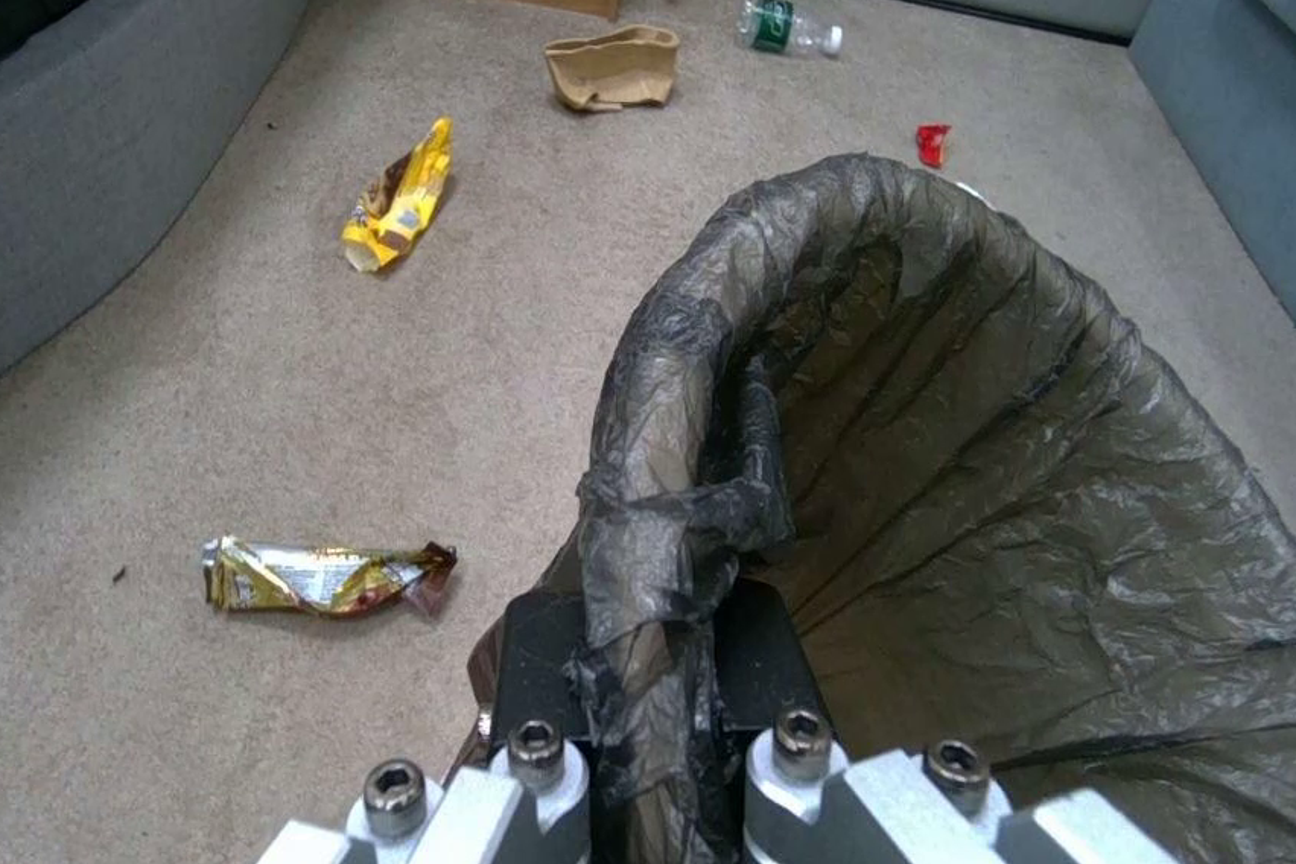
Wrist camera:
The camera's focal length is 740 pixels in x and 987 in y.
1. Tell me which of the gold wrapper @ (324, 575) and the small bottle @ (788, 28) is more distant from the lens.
the small bottle
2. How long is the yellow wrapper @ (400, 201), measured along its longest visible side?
0.162 m
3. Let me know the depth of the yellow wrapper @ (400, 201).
0.834 m
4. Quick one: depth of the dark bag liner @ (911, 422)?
0.202 m
